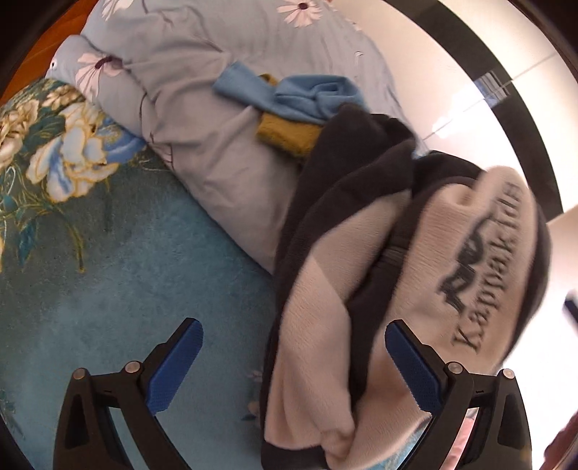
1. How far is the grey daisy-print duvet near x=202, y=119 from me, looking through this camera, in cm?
Around 18.6 cm.
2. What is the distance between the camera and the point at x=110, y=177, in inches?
7.1 in from the camera.
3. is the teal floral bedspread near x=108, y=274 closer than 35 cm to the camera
Yes
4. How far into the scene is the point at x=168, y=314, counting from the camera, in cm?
18.0 cm.
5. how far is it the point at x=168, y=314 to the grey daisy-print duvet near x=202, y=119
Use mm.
Close to 197 mm.
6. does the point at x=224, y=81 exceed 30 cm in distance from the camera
No
